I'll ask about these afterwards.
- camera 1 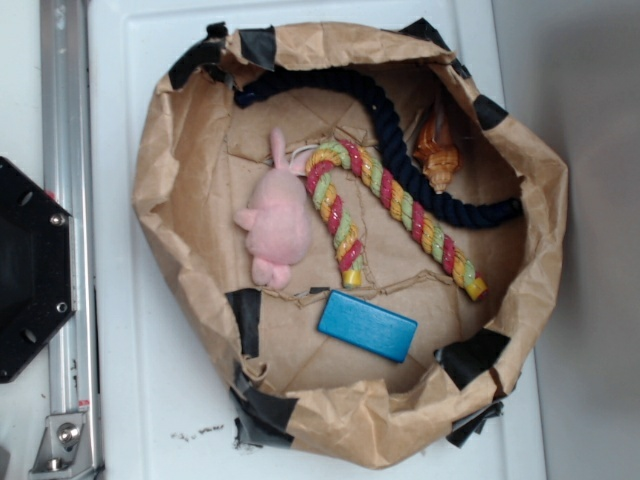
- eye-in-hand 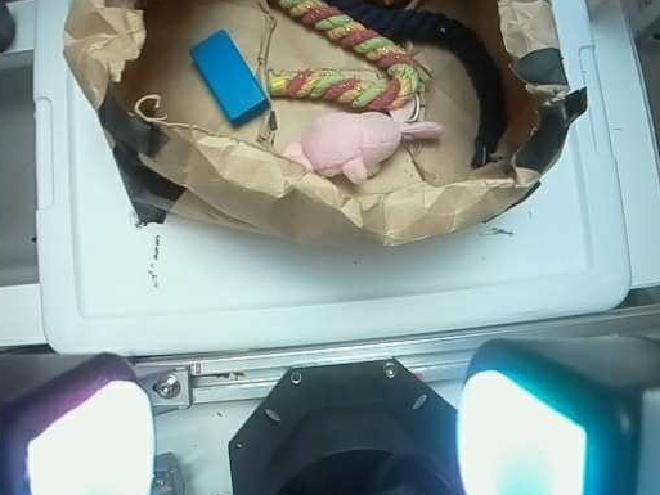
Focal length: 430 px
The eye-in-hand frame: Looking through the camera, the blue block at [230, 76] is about 11.0 inches away.
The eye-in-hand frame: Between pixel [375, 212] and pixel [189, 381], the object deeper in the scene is pixel [189, 381].
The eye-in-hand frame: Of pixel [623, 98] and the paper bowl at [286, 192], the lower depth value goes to the paper bowl at [286, 192].
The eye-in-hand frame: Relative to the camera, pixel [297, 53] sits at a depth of 11.8 inches.
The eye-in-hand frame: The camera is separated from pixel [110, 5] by 7.5 inches.
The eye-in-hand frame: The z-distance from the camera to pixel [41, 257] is 10.9 inches.
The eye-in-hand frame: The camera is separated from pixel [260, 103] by 10.9 inches.
